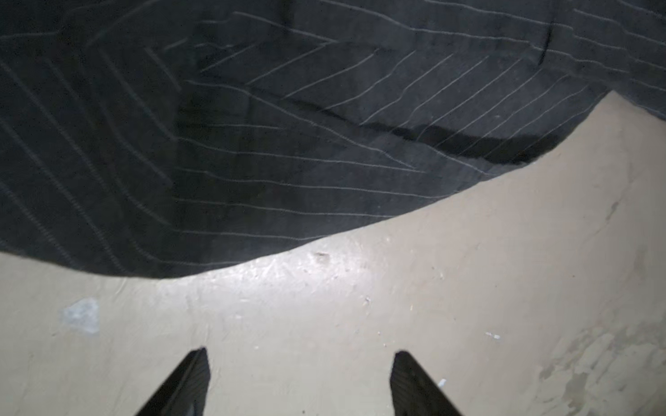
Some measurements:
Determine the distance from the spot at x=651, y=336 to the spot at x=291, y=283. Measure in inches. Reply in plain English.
The estimated distance from the spot at x=291, y=283 to the spot at x=651, y=336 is 13.7 inches.
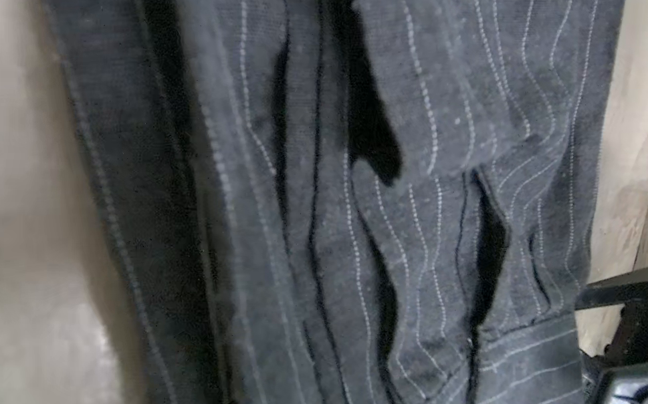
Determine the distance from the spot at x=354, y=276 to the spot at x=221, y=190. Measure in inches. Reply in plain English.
The estimated distance from the spot at x=221, y=190 to the spot at x=354, y=276 is 1.5 inches.
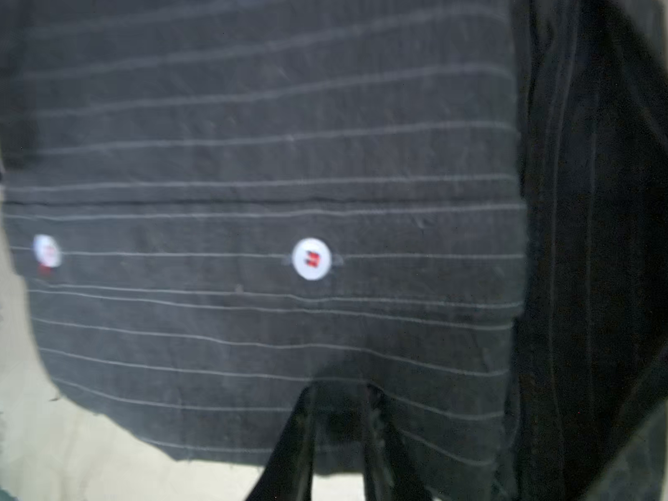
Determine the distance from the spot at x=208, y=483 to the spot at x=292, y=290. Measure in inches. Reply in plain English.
The estimated distance from the spot at x=292, y=290 to the spot at x=208, y=483 is 6.0 inches.
